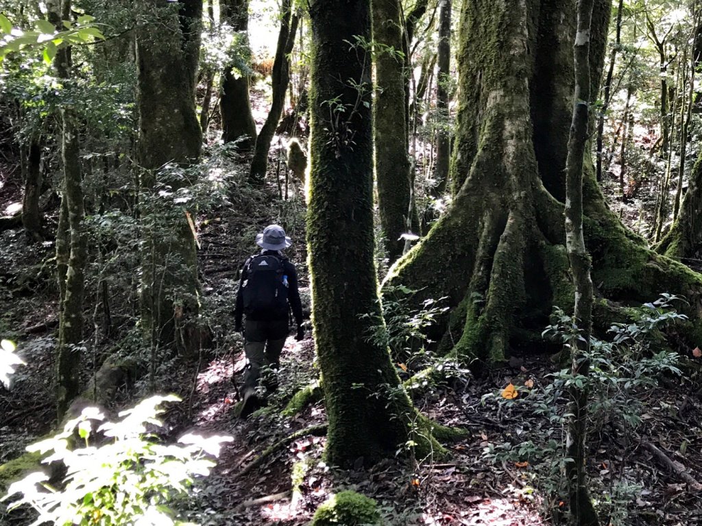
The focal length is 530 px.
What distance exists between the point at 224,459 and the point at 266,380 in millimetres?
1301

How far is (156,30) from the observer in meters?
8.90

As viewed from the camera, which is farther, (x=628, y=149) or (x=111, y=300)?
(x=628, y=149)

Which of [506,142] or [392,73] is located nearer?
[506,142]

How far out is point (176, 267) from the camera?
29.1ft

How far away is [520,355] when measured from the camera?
6098mm

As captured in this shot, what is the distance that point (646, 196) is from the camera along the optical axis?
17391mm

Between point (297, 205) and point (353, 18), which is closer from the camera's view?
point (353, 18)

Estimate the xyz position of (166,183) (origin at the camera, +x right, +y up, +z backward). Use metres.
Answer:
(-3.16, 1.37, -9.14)

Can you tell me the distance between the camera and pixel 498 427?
506cm

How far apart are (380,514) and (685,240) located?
6.70 m

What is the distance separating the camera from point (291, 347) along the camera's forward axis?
8.55 meters

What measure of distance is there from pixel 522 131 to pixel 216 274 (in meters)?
7.29

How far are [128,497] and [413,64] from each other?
12802mm

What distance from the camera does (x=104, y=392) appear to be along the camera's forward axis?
816cm

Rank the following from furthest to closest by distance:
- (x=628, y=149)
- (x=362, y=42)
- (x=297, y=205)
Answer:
1. (x=628, y=149)
2. (x=297, y=205)
3. (x=362, y=42)

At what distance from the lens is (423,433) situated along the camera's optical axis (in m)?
4.72

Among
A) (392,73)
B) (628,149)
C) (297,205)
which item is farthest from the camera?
(628,149)

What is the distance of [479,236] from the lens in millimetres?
6793

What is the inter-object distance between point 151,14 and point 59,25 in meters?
2.46

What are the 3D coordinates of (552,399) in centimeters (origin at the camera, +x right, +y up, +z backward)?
(128, -87, -338)

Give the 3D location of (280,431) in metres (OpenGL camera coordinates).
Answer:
(-0.76, -1.83, -5.80)

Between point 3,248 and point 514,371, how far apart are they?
1433 centimetres
